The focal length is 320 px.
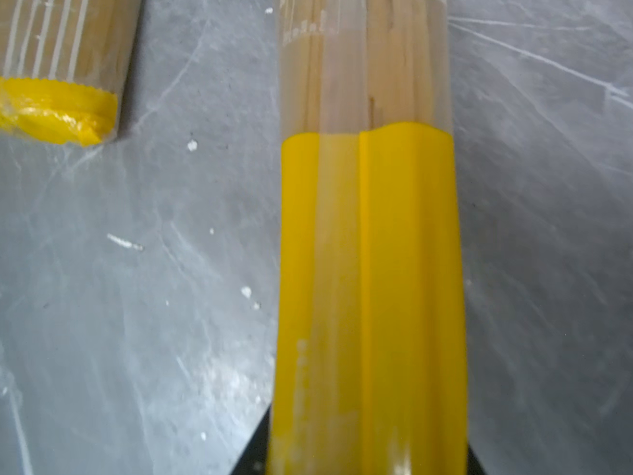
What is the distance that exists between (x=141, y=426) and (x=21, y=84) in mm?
141

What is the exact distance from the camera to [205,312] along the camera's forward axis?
15.0 cm

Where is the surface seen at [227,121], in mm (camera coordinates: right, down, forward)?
(-42, -52, 156)

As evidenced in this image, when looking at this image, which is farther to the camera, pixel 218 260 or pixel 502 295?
pixel 218 260

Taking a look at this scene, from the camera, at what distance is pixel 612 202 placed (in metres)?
0.122

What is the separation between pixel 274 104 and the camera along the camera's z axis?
0.501 ft

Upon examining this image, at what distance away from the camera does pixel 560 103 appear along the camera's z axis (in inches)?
5.08

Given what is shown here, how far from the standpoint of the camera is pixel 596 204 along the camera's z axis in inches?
4.86

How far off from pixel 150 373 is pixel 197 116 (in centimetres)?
11.1

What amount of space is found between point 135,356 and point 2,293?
7.1 cm

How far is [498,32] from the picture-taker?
0.448 ft

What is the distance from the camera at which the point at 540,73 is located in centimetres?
13.2

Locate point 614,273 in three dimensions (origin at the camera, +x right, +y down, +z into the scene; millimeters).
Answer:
(122, 14, 120)

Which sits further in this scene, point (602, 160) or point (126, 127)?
point (126, 127)

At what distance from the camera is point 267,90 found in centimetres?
15.4

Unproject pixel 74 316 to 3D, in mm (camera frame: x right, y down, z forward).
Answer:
(-107, 32, 161)

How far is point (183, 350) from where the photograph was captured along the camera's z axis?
0.150 metres

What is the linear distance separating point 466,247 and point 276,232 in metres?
0.083

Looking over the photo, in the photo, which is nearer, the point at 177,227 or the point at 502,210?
the point at 502,210

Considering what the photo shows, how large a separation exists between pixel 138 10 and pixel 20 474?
0.202 meters

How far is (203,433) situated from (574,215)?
177mm
